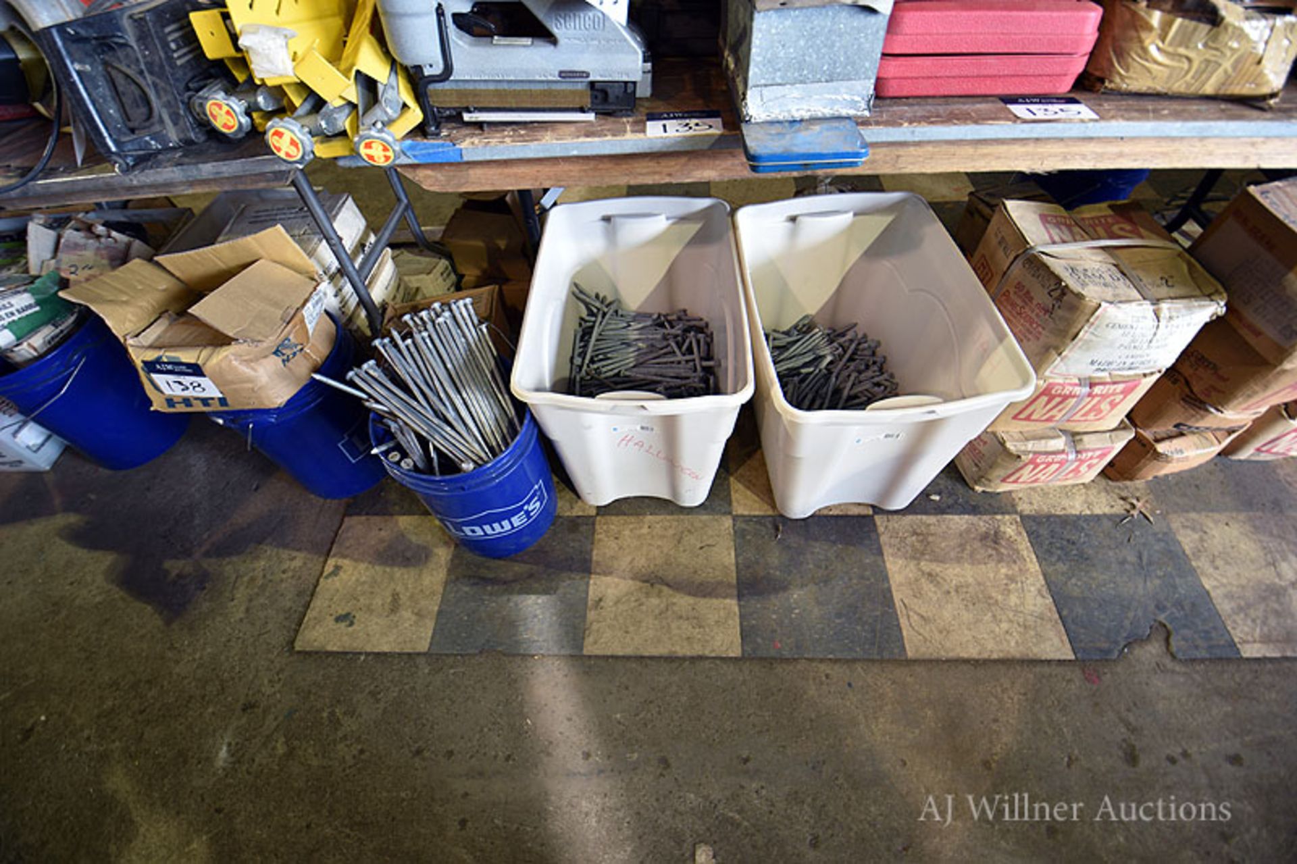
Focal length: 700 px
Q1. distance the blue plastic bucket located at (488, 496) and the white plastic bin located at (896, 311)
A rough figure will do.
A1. 0.87 meters.

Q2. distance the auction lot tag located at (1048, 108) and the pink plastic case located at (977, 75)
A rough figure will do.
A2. 0.12 meters.

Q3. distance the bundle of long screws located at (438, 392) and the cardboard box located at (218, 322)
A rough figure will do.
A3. 0.34 meters.

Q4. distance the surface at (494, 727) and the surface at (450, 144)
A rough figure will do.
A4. 0.95 meters.

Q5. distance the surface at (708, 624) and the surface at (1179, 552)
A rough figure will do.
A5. 0.92 meters.

